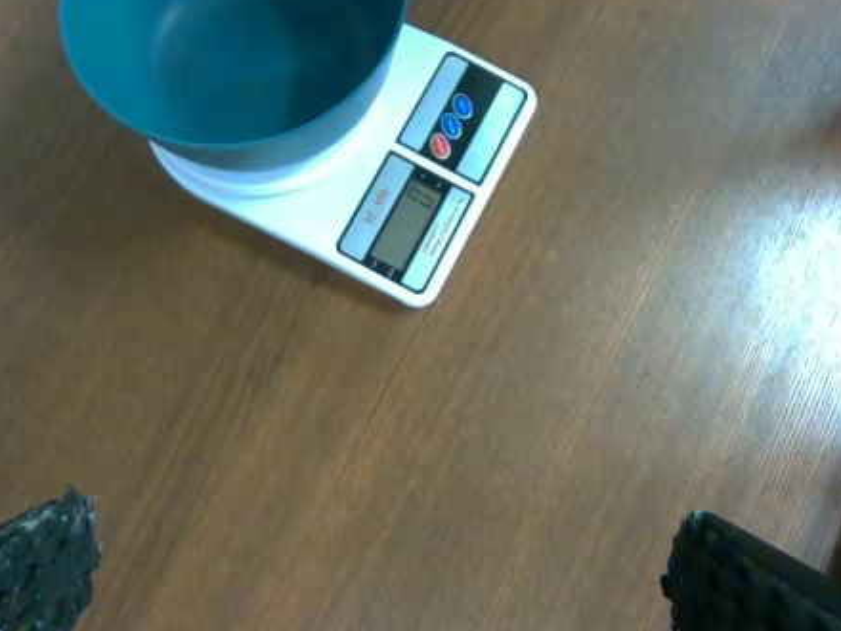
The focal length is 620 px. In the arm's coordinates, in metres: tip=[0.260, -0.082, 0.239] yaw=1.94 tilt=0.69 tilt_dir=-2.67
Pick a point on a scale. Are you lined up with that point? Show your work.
Scale: at (377, 205)
Where the gripper would land if it went straight down: (427, 487)
Gap right in the image ≈ -0.027 m
Gap up in the image ≈ 0.155 m
Image right, in the arm's axes = (cos(yaw), sin(yaw)) = (cos(1.94), sin(1.94)) = (-0.361, 0.933)
Image up, in the arm's axes = (-sin(yaw), cos(yaw)) = (-0.933, -0.361)
Move = gap right × image right + gap up × image up = -0.027 × (-0.361, 0.933) + 0.155 × (-0.933, -0.361) = (-0.135, -0.081) m
Goal = tip + move = (0.260, -0.082) + (-0.135, -0.081) = (0.125, -0.163) m
Distance to move = √((-0.135)² + (-0.081)²) = 0.157 m
Lined up (within 0.02 m)? 0.157 ≥ 0.02, so no
